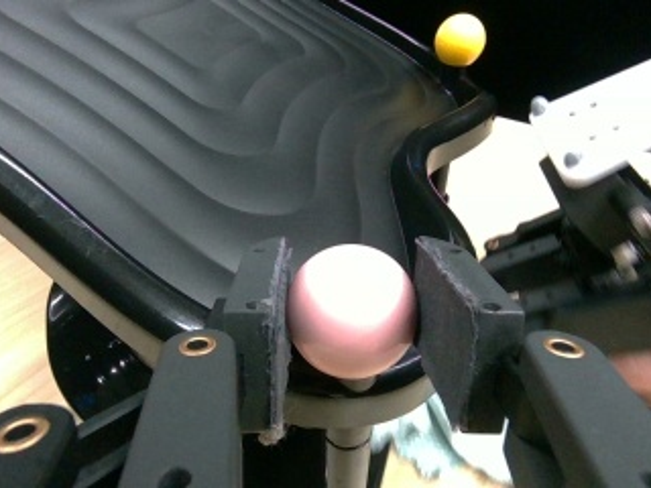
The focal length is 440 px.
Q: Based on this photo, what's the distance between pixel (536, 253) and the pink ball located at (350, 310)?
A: ~5.5 in
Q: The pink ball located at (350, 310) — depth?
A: ~3.6 in
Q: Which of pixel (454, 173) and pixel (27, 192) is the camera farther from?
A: pixel (454, 173)
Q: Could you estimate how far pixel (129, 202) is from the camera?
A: ~5.9 in
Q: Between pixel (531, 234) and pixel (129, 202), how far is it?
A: ~6.9 in
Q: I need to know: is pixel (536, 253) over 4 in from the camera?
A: yes
